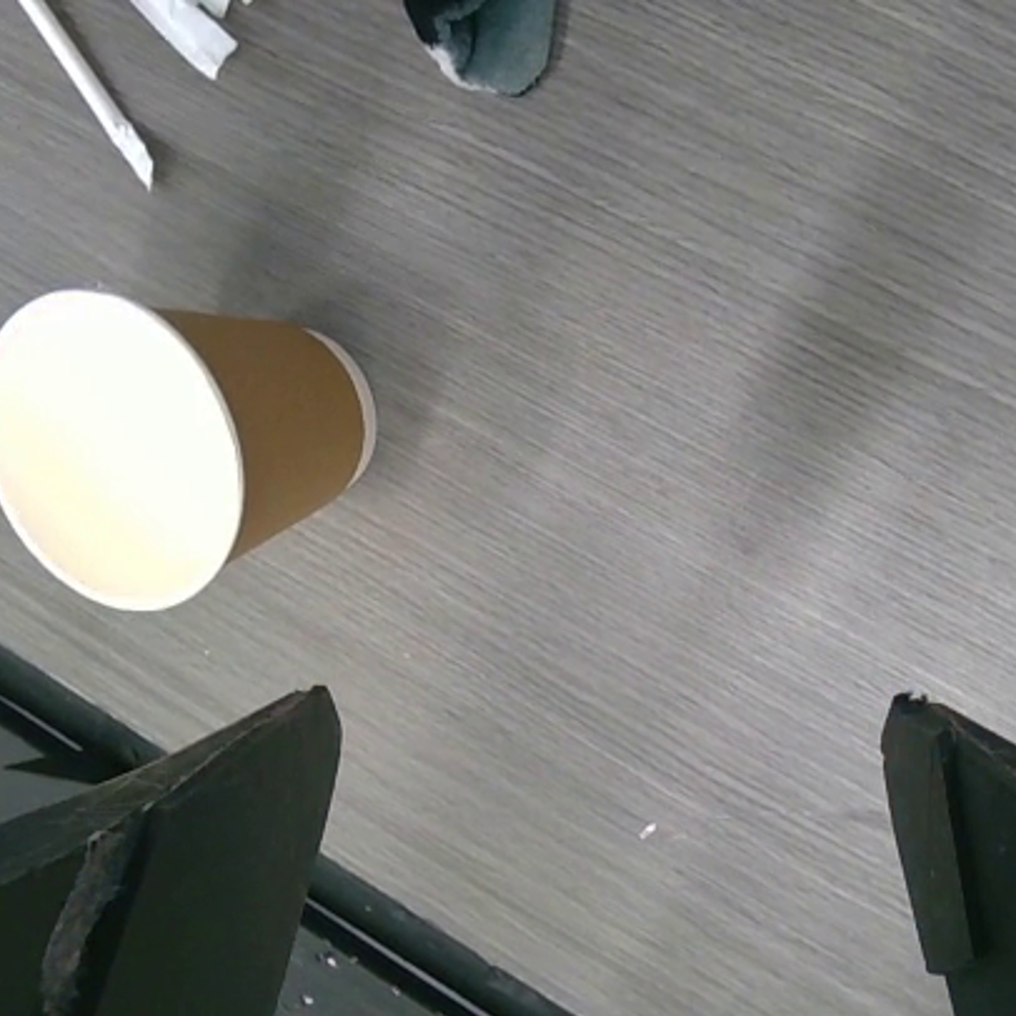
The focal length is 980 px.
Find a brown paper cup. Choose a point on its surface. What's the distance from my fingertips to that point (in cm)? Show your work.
Where the fingertips would meet: at (611, 718), depth ≈ 14.9 cm
Brown paper cup: at (156, 444), depth ≈ 26.0 cm
Forward = object depth - fingertip depth = 26.0 - 14.9 = 11.1 cm
Right of the fingertips ≈ -12.3 cm
Down from the fingertips ≈ -5.9 cm
Total distance = √(forward² + right² + down²) = √(11.1² + (-12.3)² + (-5.9)²) = 17.6 cm
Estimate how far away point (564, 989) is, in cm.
39.4
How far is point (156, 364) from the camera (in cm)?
25.1
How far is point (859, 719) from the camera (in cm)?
32.2
